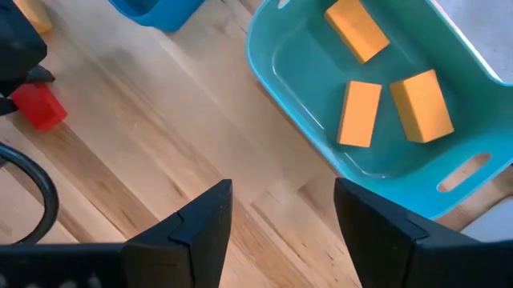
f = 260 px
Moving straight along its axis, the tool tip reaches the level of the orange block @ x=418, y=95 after 13.6 cm.
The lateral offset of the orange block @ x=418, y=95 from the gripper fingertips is 12.9 cm to the right.
